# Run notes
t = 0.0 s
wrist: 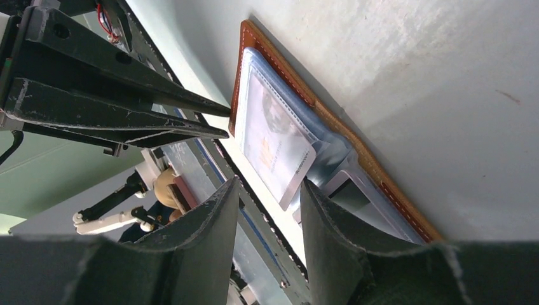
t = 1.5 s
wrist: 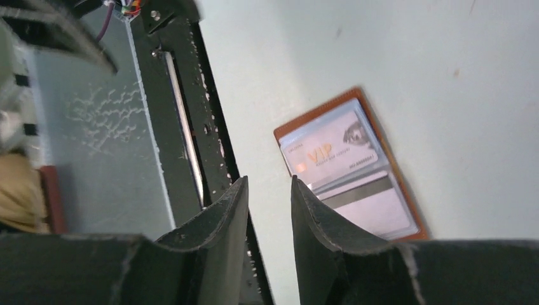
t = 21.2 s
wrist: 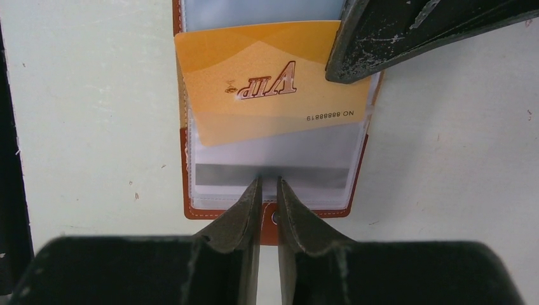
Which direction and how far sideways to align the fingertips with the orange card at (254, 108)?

Left by 0.7 cm

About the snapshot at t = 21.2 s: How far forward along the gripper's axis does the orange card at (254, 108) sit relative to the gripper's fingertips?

1.8 cm

